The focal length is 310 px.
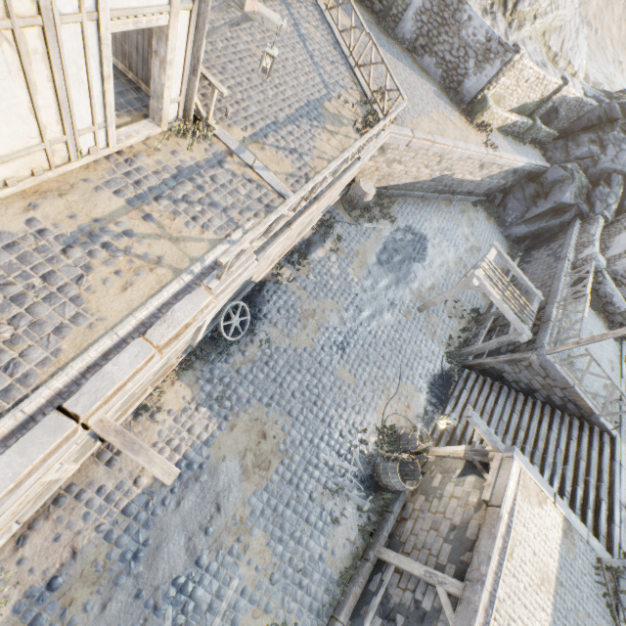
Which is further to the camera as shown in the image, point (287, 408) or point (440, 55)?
point (440, 55)

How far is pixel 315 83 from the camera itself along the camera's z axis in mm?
11242

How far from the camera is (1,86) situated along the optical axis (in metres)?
4.11

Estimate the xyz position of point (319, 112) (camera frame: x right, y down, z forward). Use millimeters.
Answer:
(215, -6775, 10602)

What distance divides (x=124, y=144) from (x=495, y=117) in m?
19.8

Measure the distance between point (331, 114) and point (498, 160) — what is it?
11697mm

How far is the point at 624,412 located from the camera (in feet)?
34.9

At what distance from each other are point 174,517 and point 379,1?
23823mm

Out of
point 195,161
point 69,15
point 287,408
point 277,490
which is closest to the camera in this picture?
point 69,15

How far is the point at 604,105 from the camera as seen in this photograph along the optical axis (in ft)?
70.8

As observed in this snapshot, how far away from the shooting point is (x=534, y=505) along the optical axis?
26.5ft

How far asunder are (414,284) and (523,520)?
952 cm

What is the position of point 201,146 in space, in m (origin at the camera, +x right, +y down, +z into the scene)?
(-2.72, -4.04, 7.59)

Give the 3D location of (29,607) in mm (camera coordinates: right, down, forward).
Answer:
(-5167, 5381, 5711)

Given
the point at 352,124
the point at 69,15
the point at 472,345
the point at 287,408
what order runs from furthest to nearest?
the point at 472,345
the point at 352,124
the point at 287,408
the point at 69,15

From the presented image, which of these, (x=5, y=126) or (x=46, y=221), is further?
(x=46, y=221)

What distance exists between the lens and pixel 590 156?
19.5 metres

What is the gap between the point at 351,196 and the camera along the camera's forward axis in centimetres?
1428

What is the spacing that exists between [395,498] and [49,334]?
980 cm

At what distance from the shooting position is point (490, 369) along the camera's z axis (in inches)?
513

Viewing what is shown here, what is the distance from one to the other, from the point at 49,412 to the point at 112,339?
126 centimetres

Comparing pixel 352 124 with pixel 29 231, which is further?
pixel 352 124

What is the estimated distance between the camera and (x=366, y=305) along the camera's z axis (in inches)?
499
